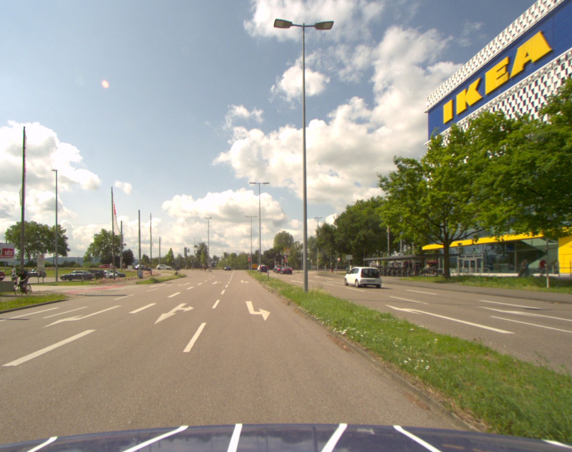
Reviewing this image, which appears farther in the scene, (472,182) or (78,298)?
(472,182)

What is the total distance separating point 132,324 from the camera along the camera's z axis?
845 cm

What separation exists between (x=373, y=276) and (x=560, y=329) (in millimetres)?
12205

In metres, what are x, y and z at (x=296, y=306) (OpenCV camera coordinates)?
(0.30, 2.90, 10.89)

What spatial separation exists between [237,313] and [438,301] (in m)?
9.69

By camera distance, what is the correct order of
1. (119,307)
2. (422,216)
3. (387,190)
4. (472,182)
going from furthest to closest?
1. (387,190)
2. (422,216)
3. (472,182)
4. (119,307)

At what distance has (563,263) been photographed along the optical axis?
129 feet

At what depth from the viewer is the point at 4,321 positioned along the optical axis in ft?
30.3

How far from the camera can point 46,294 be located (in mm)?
18119

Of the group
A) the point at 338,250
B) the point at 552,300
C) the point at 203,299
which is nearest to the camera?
the point at 203,299

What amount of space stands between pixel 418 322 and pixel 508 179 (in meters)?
14.4

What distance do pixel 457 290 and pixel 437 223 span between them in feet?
42.4

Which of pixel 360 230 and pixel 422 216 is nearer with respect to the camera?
pixel 422 216

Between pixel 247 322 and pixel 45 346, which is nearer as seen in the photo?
pixel 45 346

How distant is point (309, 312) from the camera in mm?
8932

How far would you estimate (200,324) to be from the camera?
842cm

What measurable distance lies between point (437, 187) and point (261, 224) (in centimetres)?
1948

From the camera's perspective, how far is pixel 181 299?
1545 centimetres

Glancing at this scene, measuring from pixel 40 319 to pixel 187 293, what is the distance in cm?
983

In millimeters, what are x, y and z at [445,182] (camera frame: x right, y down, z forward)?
(12664, -3298, 28475)

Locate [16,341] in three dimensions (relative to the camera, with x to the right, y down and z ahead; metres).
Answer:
(-6.71, 2.81, 6.42)

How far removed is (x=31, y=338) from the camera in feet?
22.1

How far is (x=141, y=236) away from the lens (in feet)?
138
